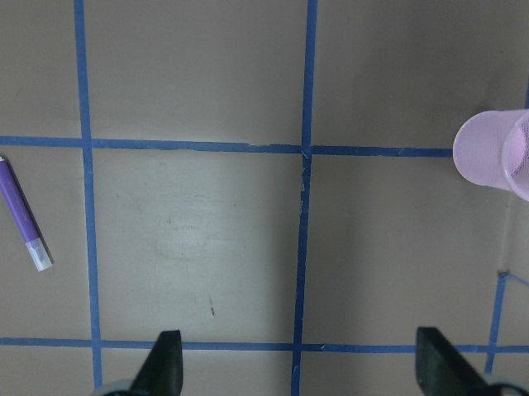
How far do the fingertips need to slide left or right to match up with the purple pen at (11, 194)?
Should be 29.3cm left.

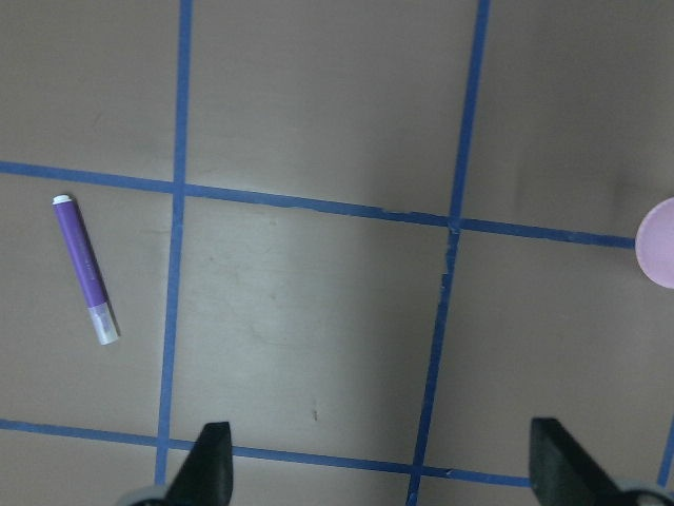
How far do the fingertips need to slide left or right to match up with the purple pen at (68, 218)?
Should be 24.5cm left.

